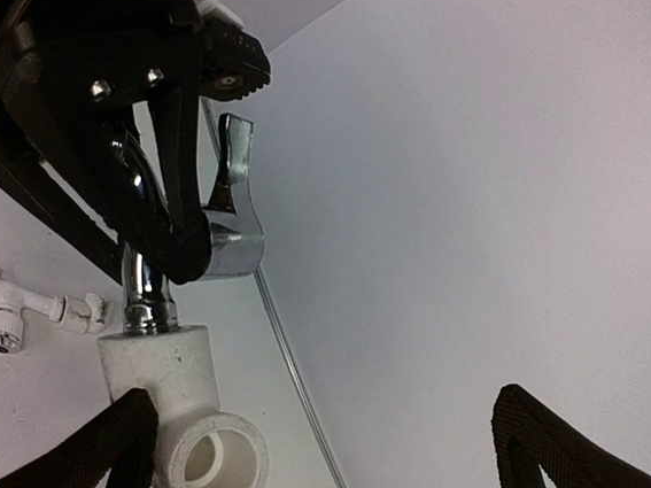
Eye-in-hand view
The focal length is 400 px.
With x set to the short white elbow fitting at pixel (164,379)'s center column, would img[:, x:] contain the bent pipe at pixel (20,295)'s center? No.
If a robot that mixes up left and right were told to grab the one on the right in this view, which of the short white elbow fitting at pixel (164,379) or the bent pipe at pixel (20,295) would it grab? The bent pipe.
Would the short white elbow fitting at pixel (164,379) need a longer hook than the bent pipe at pixel (20,295) to pull it in to the camera? No.
